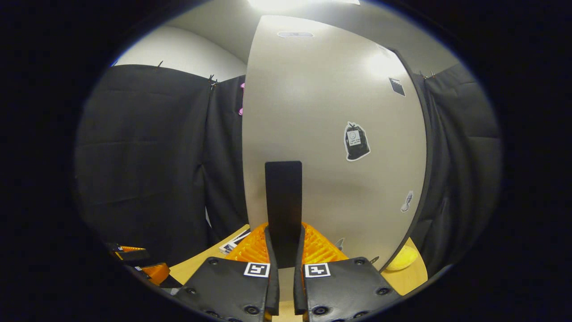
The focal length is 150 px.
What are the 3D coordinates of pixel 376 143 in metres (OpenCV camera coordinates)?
(0.102, -0.027, 0.139)

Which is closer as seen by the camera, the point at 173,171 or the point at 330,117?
the point at 330,117

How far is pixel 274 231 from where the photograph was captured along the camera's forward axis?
0.114 metres

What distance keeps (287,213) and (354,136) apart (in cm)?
11.2

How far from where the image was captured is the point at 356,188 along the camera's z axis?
0.144 m

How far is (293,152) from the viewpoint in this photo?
146 millimetres

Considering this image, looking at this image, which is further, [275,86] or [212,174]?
[212,174]

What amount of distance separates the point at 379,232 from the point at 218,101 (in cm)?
91.7

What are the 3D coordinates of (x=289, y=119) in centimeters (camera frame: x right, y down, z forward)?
(0.3, -5.4, 14.4)

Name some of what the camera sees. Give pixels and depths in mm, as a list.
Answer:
- door (330,112): 138 mm
- handle (283,197): 114 mm

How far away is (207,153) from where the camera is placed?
704mm

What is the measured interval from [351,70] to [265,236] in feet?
0.746

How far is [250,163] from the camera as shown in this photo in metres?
0.144

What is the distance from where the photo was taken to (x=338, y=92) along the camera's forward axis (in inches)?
5.32

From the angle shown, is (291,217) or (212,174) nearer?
(291,217)

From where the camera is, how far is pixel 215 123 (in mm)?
692

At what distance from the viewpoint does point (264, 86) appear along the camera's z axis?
141mm

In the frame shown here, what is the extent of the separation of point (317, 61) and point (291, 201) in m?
0.185
